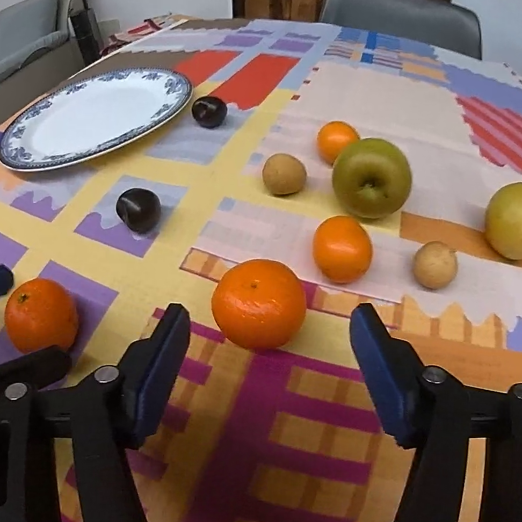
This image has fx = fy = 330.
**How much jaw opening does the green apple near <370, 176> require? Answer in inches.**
Something like 1.8 in.

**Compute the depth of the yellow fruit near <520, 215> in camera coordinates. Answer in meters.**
It's roughly 0.157 m from the lens.

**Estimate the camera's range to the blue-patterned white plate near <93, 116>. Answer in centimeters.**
Close to 30.4 cm.

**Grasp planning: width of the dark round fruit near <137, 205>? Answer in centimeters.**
I'd say 2.6 cm.

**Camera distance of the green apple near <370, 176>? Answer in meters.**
0.179 m from the camera.

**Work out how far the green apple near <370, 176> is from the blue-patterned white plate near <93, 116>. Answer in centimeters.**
Looks like 28.8 cm.

